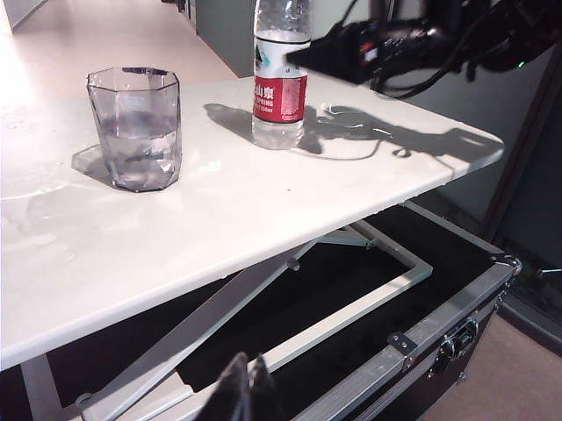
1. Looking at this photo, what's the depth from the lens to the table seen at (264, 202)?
Roughly 40.3 cm.
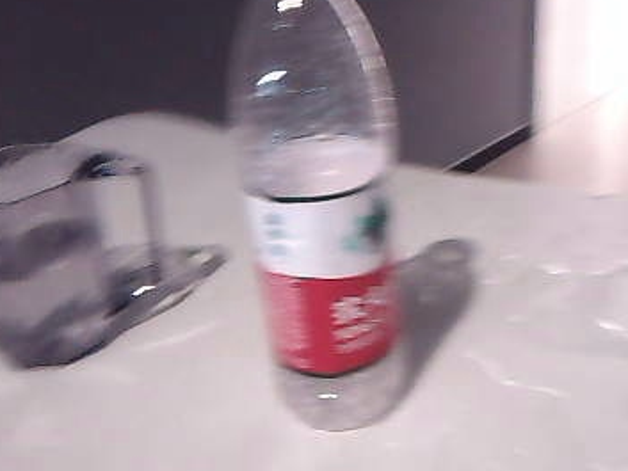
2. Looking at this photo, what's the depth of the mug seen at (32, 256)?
Roughly 43.3 cm.
